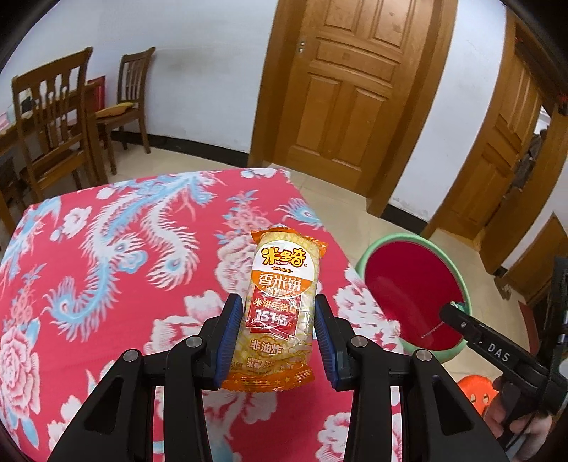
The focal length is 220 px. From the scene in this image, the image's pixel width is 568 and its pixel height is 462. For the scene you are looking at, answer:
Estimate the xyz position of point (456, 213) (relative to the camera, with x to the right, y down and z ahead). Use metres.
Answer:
(1.497, -0.253, 1.397)

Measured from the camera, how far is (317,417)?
0.143 m

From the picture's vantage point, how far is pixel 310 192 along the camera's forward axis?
1439 millimetres

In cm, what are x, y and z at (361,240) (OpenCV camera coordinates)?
(47.1, -1.7, 119.7)

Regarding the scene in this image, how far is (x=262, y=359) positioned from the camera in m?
0.099

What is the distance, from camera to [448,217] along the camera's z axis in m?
1.440

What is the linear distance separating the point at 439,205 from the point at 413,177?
28.4 centimetres

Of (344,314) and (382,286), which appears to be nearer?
(344,314)

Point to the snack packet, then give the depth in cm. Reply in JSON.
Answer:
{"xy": [279, 313], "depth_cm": 10.9}

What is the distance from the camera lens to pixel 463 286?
0.997 feet

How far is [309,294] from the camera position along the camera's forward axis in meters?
0.117

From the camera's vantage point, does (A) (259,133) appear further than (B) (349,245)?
Yes

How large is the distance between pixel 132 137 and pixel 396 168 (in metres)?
2.162

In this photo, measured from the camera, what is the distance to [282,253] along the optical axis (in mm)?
127

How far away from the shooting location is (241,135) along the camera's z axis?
135.0cm

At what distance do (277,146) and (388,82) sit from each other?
93.4cm

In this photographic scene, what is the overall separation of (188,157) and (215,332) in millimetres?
1734

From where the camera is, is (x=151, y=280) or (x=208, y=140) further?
(x=208, y=140)
